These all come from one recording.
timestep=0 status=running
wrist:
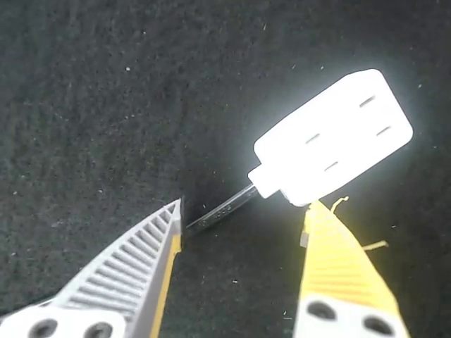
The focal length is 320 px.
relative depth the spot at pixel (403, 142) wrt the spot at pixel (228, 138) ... -2 cm.
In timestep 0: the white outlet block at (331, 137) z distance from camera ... 11 cm.
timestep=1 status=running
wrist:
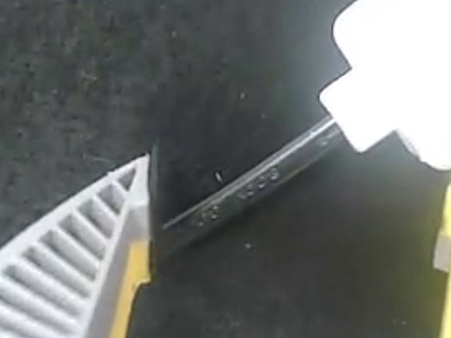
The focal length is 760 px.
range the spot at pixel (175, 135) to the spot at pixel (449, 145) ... 5 cm.
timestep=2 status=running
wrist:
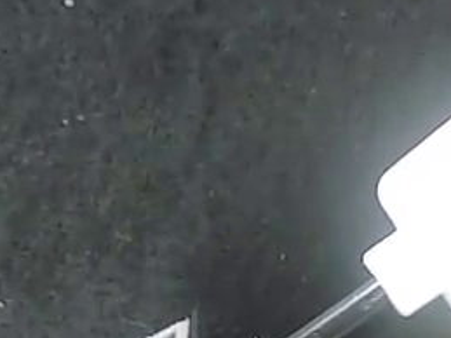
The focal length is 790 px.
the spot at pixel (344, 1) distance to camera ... 13 cm.
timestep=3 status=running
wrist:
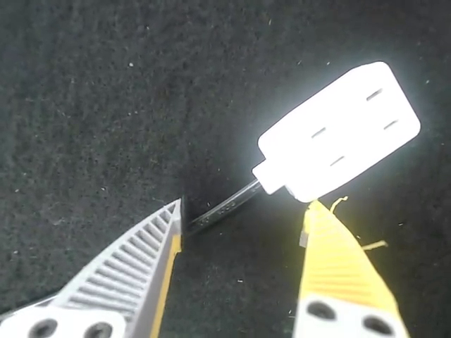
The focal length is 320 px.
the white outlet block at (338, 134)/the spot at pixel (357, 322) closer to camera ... The spot at pixel (357, 322).
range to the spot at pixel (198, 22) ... 12 cm.
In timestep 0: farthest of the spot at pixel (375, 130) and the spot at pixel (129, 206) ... The spot at pixel (129, 206).
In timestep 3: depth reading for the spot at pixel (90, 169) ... 12 cm.
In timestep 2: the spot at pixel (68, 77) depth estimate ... 13 cm.
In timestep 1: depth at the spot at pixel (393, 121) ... 11 cm.
